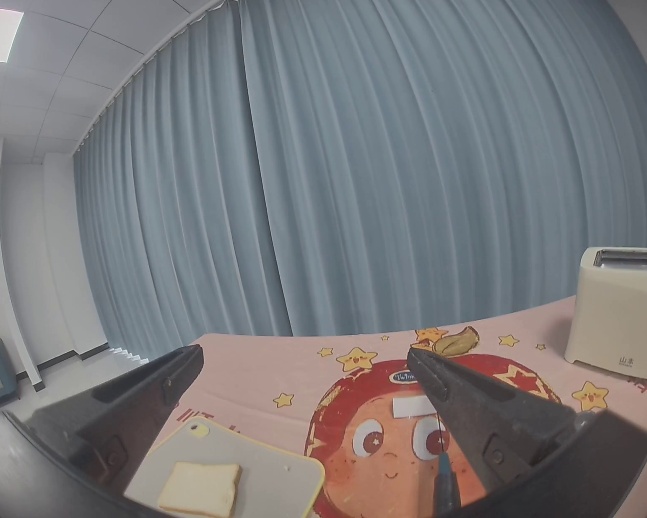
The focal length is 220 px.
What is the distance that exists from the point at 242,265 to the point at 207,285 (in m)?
0.37

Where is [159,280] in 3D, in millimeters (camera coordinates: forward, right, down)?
(1433, -1274, 190)

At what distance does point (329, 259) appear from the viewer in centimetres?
103.8

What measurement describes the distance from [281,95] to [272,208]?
23.72 inches

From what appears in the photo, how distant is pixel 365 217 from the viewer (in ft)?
3.10

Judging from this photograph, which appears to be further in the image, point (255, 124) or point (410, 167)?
point (255, 124)

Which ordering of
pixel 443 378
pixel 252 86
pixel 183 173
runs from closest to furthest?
pixel 443 378
pixel 252 86
pixel 183 173

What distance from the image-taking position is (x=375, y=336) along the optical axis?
503 millimetres

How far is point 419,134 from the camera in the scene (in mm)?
818

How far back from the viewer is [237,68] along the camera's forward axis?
3.050 feet

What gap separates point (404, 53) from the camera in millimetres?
727

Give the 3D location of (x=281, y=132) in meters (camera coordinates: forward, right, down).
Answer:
(0.982, -0.208, -0.638)

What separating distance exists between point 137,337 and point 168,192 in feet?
5.38

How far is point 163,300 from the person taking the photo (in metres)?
1.46

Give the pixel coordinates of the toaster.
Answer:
[633,311]

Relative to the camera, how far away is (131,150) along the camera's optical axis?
1.29 metres

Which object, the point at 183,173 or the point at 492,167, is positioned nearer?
the point at 492,167

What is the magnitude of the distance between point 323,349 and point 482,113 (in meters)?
1.13
